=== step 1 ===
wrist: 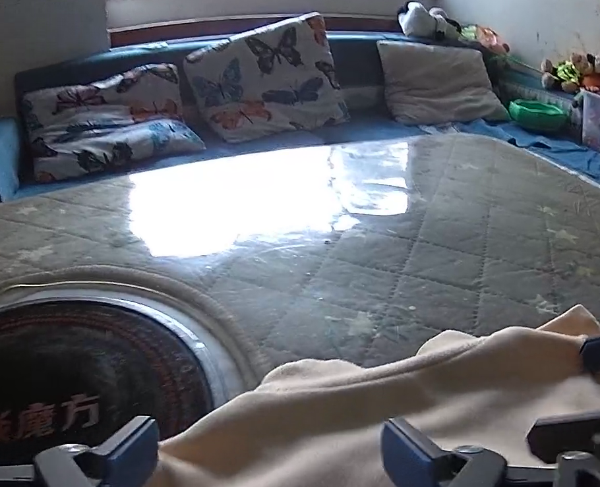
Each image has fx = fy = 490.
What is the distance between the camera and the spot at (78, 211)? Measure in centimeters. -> About 42.5 cm.
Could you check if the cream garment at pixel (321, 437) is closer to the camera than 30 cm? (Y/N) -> Y.
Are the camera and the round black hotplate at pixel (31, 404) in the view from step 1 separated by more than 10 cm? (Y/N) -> Y.
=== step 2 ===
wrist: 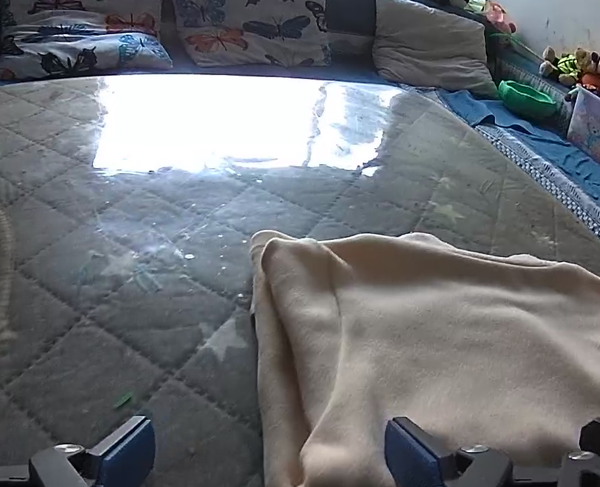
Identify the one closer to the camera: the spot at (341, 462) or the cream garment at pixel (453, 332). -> The spot at (341, 462), it seems.
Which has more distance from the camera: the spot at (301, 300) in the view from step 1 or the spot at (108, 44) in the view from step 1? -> The spot at (108, 44) in the view from step 1 sits farther back.
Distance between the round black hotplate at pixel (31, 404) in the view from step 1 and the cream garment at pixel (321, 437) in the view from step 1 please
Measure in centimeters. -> ~15.3 cm
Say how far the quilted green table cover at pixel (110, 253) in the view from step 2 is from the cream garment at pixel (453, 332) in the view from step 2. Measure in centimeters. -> They're about 17.5 cm apart.
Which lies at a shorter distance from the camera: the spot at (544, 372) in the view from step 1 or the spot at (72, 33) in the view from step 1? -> Looks like the spot at (544, 372) in the view from step 1.
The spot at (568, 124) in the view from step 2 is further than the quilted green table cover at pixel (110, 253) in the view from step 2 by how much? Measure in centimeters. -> Depth difference is 157.4 cm.
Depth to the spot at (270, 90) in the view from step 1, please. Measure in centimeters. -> Estimated at 186.1 cm.
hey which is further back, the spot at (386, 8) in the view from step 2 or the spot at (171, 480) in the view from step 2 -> The spot at (386, 8) in the view from step 2 is further.
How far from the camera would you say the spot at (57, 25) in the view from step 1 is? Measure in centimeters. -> 166.2 cm, roughly.
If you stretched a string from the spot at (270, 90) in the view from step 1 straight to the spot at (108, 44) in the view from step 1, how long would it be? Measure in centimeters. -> The distance is about 70.6 cm.
